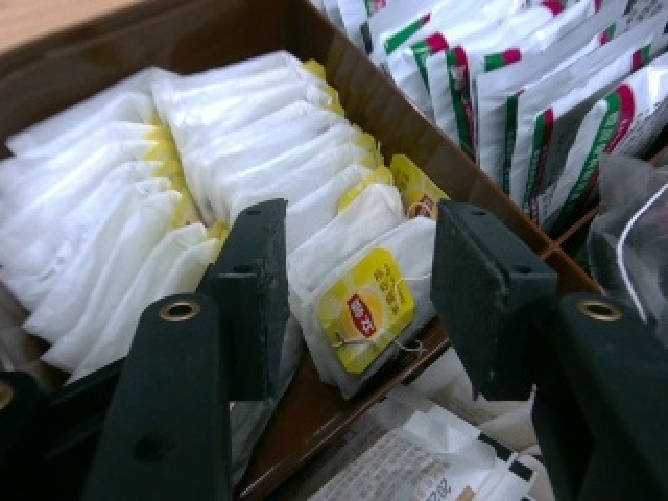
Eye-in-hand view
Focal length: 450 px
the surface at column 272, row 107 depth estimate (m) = 0.150
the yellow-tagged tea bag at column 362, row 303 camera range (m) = 0.128
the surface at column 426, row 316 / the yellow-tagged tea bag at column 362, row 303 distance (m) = 0.021
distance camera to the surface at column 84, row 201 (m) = 0.127
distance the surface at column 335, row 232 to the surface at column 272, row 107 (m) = 0.048
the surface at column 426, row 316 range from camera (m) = 0.134
